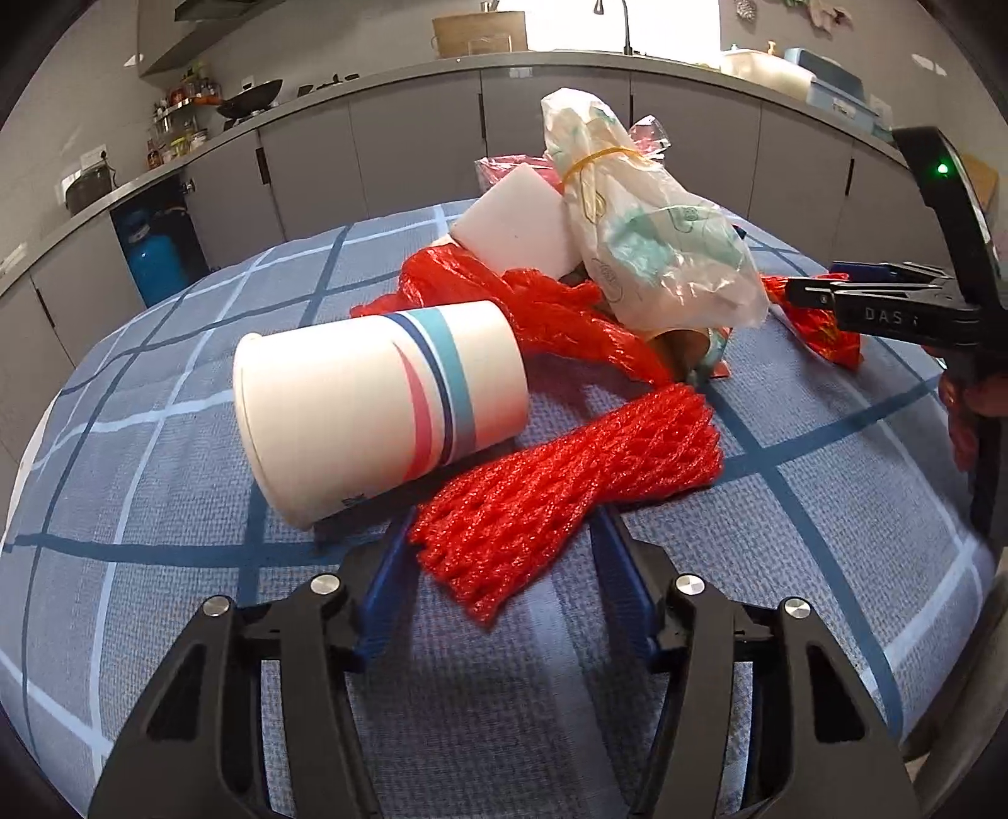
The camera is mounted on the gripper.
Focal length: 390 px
The real width of the paper cup is roughly 5.4 cm.
Checking the tied white bag located at (x=666, y=260) against the paper cup, the farther from the camera turns out to be the tied white bag.
